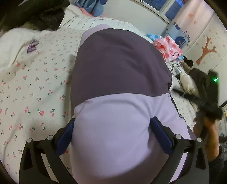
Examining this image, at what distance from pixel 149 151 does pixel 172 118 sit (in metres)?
0.064

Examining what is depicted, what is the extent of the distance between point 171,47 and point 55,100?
3.290ft

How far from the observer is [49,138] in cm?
5.8

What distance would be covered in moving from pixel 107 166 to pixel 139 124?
58 mm

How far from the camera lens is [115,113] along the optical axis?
0.088 metres

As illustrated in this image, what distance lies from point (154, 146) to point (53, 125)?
0.582 feet

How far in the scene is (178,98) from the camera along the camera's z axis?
0.369m

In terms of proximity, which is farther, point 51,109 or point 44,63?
point 44,63

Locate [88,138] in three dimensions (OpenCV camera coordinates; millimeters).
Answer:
(-25, 43, 76)

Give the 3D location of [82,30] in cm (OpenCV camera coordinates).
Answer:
(-18.3, -38.4, 38.3)

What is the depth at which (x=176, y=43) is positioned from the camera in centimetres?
81.4

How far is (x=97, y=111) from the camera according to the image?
88 mm

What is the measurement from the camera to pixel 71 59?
24.1 cm

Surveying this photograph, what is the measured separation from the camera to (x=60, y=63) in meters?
0.216

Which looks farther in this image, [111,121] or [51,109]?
[51,109]

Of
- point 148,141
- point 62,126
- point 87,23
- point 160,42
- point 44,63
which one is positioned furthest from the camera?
point 160,42

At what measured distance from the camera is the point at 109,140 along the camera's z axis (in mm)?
75

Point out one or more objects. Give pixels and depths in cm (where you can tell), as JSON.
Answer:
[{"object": "purple motif", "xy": [32, 46]}, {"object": "pink-and-white bag", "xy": [167, 48], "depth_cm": 60.1}, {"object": "cherry-print sheet", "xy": [35, 85]}]
